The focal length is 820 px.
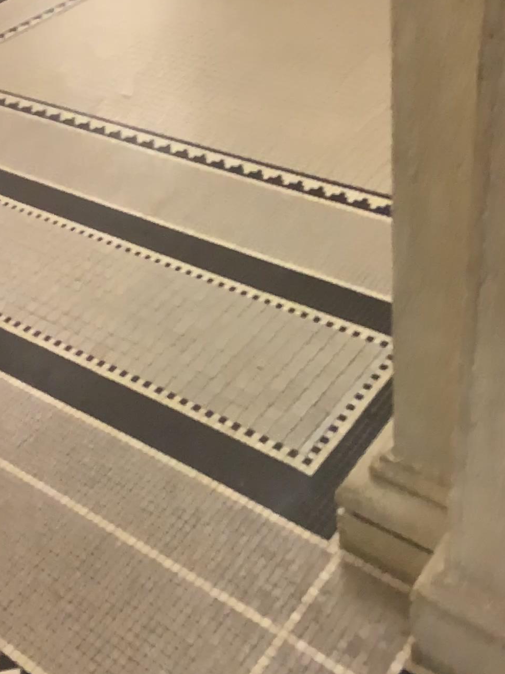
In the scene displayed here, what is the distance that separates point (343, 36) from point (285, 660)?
278cm

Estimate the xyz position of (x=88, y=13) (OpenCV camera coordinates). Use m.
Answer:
(-0.81, -1.61, 4.11)

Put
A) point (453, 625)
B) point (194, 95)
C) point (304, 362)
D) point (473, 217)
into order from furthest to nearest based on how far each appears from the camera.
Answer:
1. point (194, 95)
2. point (304, 362)
3. point (453, 625)
4. point (473, 217)

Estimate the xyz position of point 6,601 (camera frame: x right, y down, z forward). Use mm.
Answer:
(-484, 521, 1623)

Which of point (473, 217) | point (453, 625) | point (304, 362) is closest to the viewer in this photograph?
point (473, 217)

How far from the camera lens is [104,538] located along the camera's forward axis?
1713 millimetres

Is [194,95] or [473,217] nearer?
[473,217]

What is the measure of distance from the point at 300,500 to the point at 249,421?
0.26 meters

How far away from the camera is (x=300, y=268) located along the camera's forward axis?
91.2 inches

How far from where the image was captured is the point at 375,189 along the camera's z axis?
2.58 meters

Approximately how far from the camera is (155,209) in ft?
8.72

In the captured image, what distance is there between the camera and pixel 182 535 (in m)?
1.70

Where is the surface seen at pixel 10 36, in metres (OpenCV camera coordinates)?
(-1.16, -1.44, 3.98)

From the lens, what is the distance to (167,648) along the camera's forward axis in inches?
59.3

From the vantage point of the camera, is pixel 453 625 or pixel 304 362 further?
pixel 304 362

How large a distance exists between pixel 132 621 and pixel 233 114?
203 centimetres

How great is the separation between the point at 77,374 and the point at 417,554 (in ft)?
3.33

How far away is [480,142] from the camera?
77cm

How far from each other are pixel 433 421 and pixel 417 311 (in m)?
0.22

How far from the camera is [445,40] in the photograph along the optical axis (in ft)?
3.06

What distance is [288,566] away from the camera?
1608 millimetres

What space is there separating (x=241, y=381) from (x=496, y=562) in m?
0.94
